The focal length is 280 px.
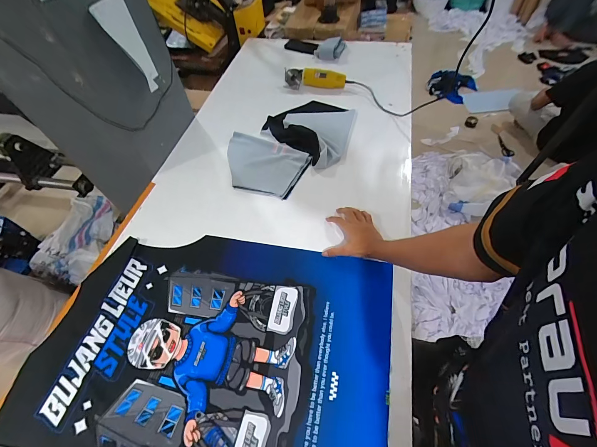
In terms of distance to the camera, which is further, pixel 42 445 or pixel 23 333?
pixel 23 333

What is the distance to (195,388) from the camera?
548 millimetres

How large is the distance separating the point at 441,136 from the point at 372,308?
1.715 meters

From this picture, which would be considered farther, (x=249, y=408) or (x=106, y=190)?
(x=106, y=190)

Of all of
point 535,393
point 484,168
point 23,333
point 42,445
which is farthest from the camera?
point 484,168

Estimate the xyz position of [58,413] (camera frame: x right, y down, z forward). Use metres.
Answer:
(-0.460, 0.366, 0.537)

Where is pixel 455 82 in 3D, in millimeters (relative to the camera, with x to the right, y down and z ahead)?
(1151, -1034, 2050)

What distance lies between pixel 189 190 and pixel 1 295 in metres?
0.775

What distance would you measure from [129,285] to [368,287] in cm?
57.3

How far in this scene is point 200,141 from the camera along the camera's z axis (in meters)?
0.968

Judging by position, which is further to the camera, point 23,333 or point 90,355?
point 23,333

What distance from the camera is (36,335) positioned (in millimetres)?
1068

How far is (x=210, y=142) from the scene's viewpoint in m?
0.992

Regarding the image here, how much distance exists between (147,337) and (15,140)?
1.379 meters

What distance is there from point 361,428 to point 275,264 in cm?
36.4

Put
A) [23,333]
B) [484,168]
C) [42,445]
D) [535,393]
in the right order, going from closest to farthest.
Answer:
1. [535,393]
2. [42,445]
3. [23,333]
4. [484,168]

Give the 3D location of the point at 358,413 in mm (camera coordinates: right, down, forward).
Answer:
(110, 348, 511)

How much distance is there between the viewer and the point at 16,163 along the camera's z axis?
1321 mm

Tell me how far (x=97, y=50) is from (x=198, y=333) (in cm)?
71.2

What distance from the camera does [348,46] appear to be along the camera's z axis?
4.008 feet

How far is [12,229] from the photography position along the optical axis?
1550 mm

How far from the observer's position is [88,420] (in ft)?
1.733

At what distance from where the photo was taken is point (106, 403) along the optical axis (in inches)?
21.38
